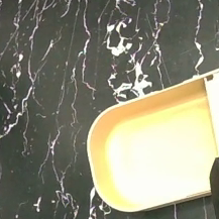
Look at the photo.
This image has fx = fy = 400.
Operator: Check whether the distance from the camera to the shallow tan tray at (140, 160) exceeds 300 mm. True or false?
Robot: true
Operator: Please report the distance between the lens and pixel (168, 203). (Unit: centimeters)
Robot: 35.6
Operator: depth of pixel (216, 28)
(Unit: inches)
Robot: 15.9
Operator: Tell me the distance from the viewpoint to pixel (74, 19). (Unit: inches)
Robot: 18.9
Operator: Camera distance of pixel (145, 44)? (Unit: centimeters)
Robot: 43.4
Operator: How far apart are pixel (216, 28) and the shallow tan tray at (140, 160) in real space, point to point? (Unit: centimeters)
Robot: 15.5
